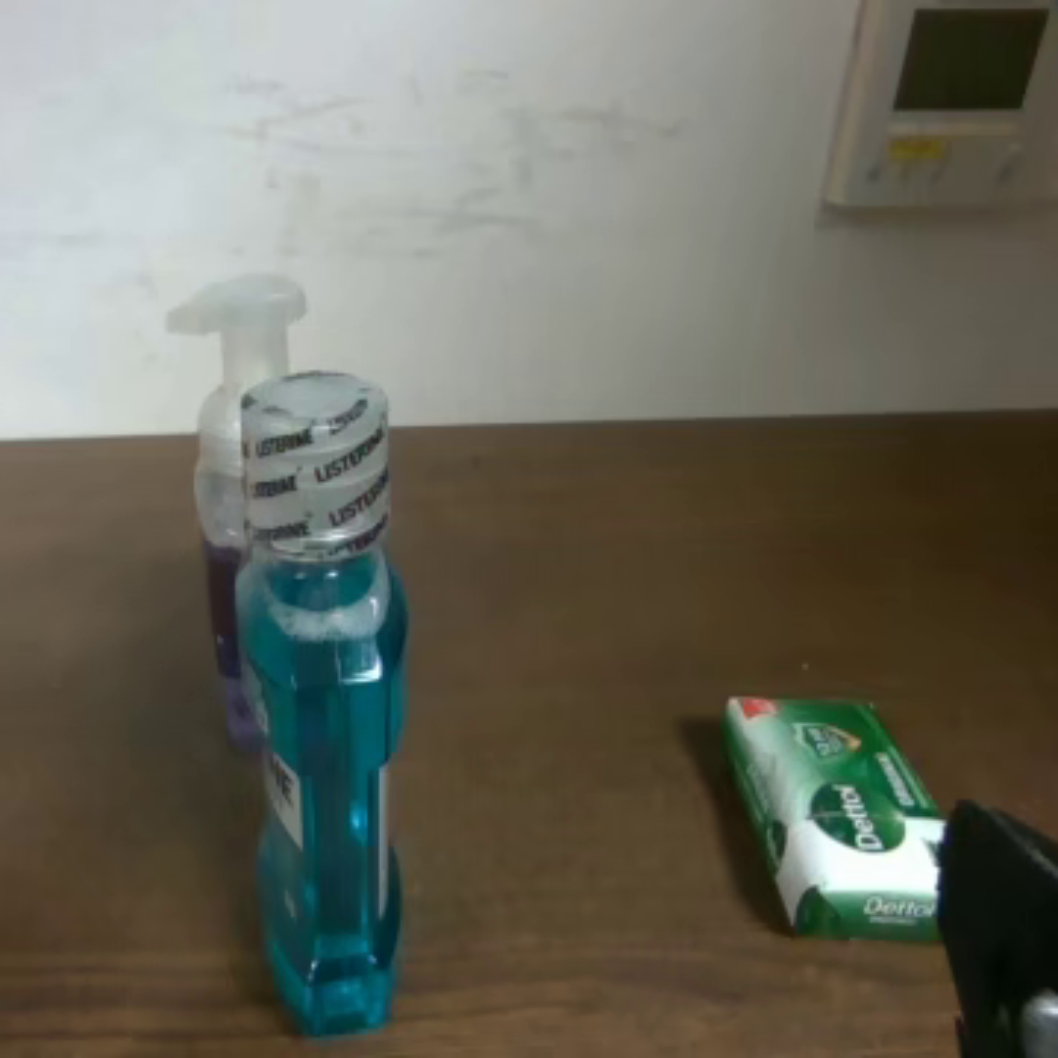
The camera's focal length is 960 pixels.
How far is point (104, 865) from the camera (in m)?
0.31
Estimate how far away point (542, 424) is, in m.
0.65
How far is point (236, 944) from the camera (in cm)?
28.5
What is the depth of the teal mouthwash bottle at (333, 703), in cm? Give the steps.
Physical size ≈ 3.4 cm
Opposite edges: (251, 703), (404, 703)
Apparent size = 404 - 251 = 153 px
Distance from the camera = focal length · physical size / apparent size = 960 · 3.4 / 153 = 21.3 cm
